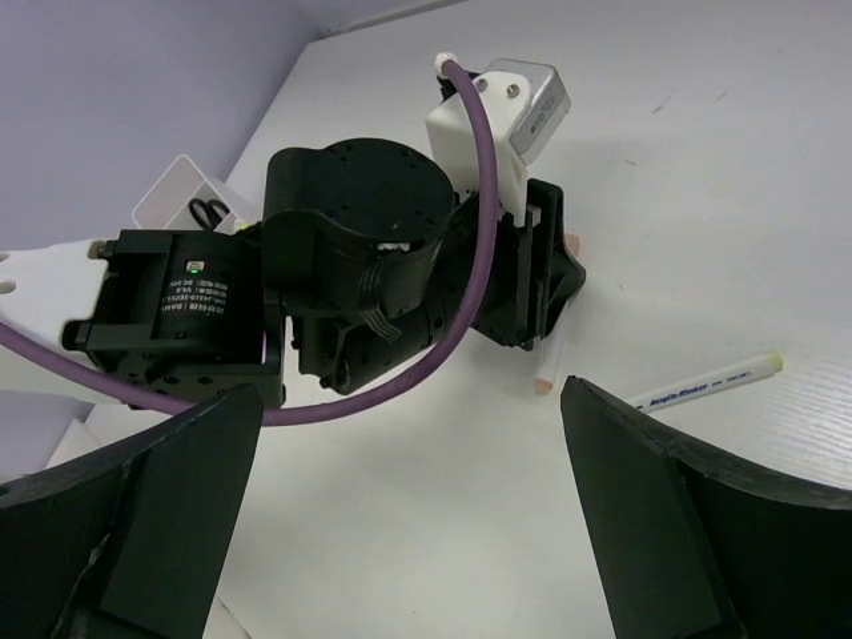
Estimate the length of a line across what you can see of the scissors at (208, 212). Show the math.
True span: about 3.6 cm
Edge pixels: (195, 199), (219, 222)
Apparent span = sqrt((219 - 195)^2 + (222 - 199)^2) = 33 px
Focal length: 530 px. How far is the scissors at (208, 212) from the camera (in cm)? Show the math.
Depth = focal length * true span / apparent span = 530 * 3.6 / 33 = 57.8 cm
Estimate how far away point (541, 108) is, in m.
0.24
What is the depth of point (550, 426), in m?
0.34
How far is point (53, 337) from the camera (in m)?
0.20
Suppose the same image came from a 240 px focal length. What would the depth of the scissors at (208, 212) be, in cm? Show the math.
Depth = focal length * true span / apparent span = 240 * 3.6 / 33 = 26.2 cm
